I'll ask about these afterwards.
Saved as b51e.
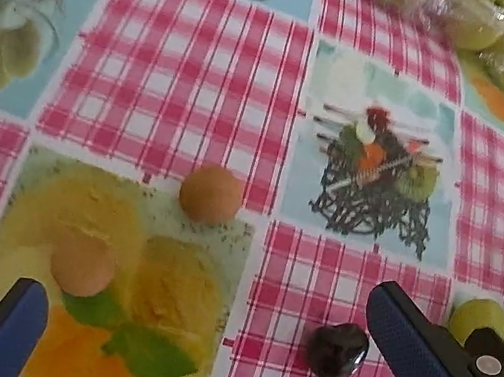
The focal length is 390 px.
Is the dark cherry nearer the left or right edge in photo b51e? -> right
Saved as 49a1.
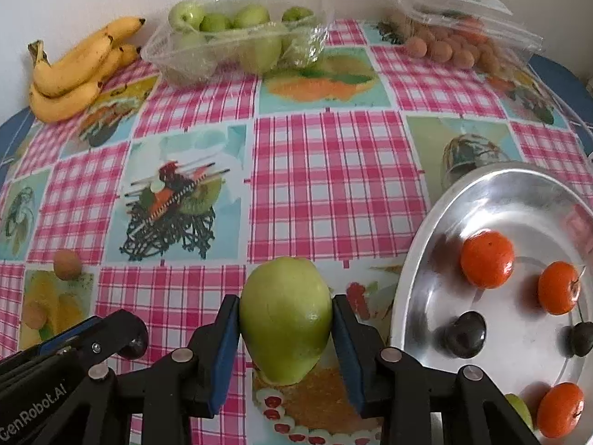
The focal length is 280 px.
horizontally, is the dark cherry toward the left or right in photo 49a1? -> right
